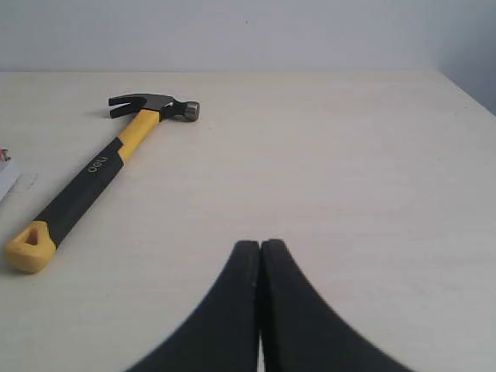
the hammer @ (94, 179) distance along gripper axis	26.1 centimetres
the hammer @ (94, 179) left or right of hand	left
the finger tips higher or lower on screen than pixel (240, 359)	higher
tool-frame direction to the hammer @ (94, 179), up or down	down
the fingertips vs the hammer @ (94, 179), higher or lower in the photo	lower
